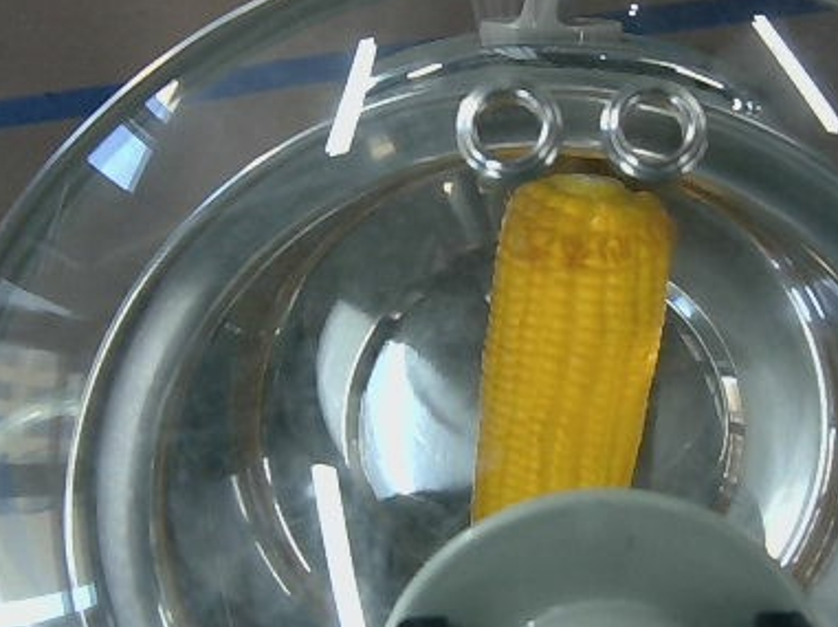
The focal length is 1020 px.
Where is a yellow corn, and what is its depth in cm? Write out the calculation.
Pixel: (586, 243)
Opposite edges: (488, 340), (653, 362)
Size in the image = sqrt((653 - 488)^2 + (362 - 340)^2) = 166 px
True size ≈ 4.7 cm
Distance = focal length * true size / size in the image = 1020 * 4.7 / 166 = 28.9 cm
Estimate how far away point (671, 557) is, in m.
0.153
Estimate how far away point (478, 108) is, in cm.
22.3
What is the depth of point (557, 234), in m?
0.272
